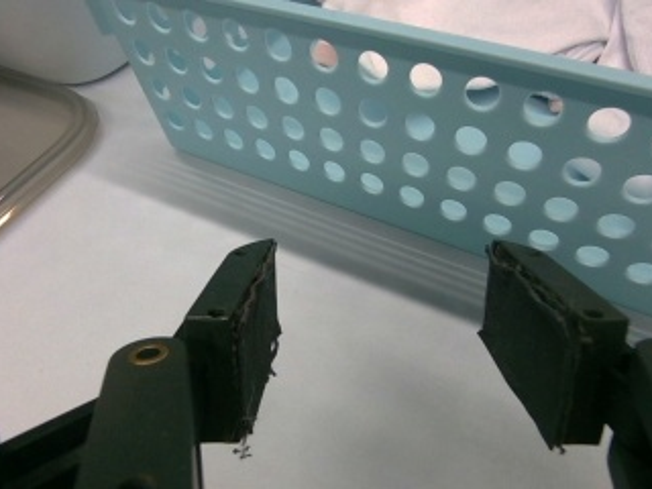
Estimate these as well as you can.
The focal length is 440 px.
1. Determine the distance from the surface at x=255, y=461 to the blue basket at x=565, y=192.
11.5 centimetres
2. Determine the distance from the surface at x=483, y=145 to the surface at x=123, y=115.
18.4 centimetres
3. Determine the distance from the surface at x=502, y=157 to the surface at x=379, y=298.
6.2 centimetres
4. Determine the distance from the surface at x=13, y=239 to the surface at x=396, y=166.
15.4 centimetres
